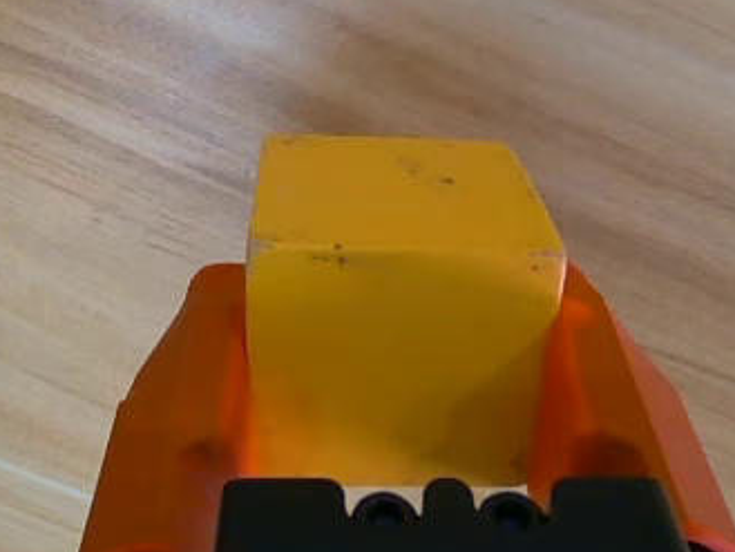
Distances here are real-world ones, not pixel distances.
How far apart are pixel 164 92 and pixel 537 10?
3.16 inches

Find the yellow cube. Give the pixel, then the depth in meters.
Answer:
[401,269], 0.115 meters

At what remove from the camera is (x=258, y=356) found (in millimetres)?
121

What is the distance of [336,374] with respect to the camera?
0.12 meters

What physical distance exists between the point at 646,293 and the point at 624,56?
2.21 inches

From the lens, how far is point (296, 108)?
18.7 centimetres

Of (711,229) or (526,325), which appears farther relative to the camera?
(711,229)

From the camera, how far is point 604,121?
188 millimetres

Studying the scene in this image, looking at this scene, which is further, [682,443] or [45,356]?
[45,356]

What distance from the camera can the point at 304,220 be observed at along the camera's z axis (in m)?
0.12

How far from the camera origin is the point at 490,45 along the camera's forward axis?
0.594ft

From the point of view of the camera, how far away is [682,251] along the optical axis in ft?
0.66

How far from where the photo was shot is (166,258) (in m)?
0.20

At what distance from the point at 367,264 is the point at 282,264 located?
0.44 inches

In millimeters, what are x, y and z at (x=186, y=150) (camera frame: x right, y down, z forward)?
(-40, -28, 191)

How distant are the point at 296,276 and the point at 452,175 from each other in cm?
3.3

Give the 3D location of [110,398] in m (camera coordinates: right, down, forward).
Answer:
(-0.064, 0.030, 0.218)

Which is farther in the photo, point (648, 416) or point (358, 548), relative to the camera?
point (648, 416)
